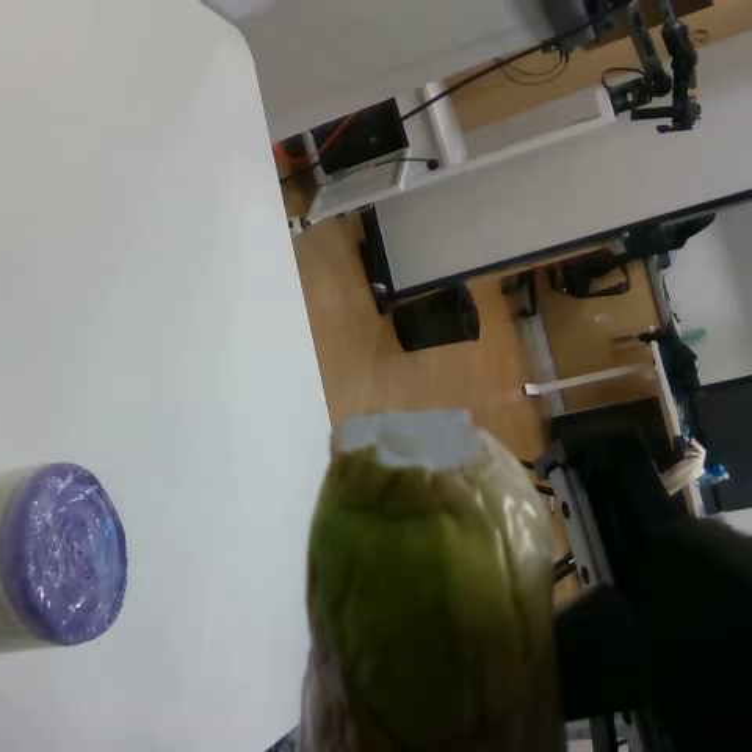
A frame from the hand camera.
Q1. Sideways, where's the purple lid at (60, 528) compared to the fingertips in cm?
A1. left 7 cm

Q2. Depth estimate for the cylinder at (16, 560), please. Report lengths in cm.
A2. 32 cm

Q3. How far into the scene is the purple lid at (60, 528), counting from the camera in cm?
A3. 34 cm

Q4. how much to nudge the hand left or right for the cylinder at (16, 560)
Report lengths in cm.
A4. left 8 cm

